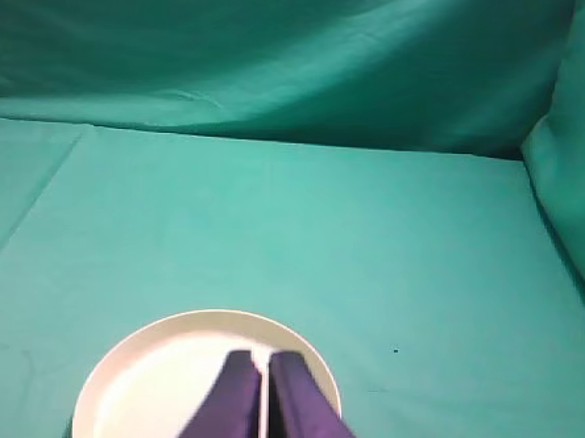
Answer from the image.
What's the distance to the plate at (145, 412) from the camera position in inches? Format: JSON
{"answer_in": 18.2}
Find the distance between the surface at (239, 330) and the plate at (145, 412). I need it in inches. Format: JSON
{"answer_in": 3.9}
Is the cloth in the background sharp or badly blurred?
Fairly sharp
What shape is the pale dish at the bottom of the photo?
Round
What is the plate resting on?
The plate is resting on a green cloth-covered surface.
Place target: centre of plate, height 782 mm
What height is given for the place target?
782 mm
